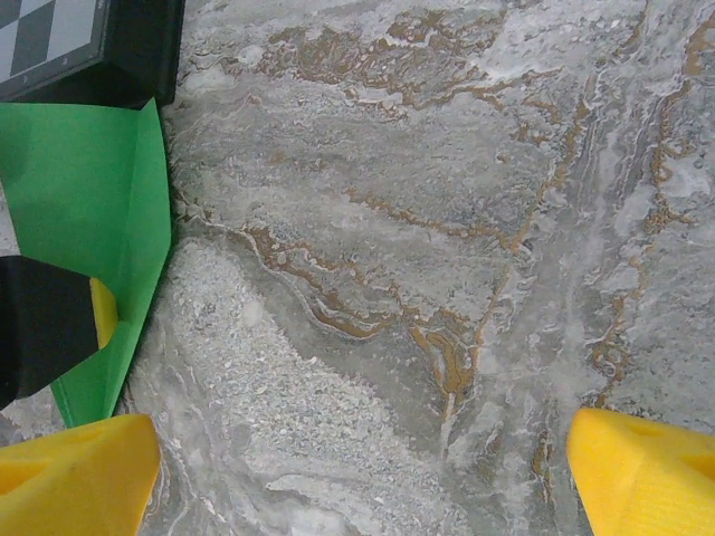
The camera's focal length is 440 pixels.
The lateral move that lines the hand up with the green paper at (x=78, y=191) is 5.9 inches to the left.
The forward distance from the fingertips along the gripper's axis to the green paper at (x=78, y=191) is 6.1 inches.
